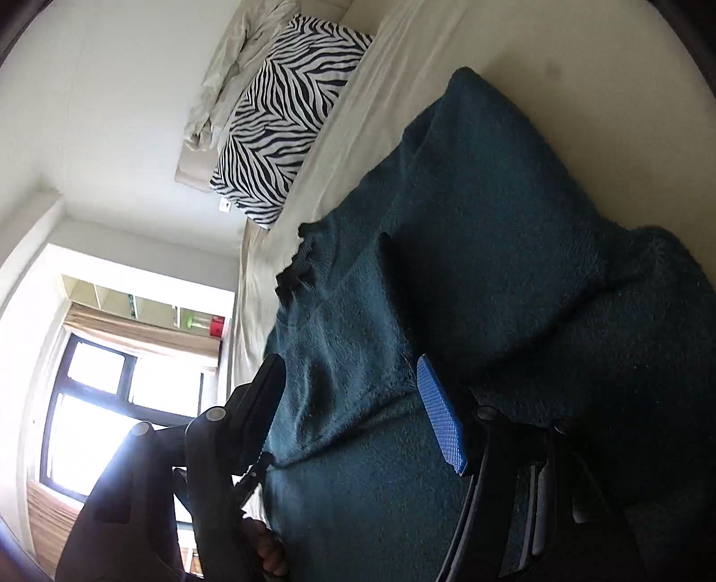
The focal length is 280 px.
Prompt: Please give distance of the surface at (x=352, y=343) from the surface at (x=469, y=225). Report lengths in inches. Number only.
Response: 4.2

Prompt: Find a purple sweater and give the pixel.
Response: No purple sweater in this image

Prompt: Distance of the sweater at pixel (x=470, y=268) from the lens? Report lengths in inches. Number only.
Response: 4.7

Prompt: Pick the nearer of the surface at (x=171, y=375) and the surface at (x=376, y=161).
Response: surface at (x=376, y=161)

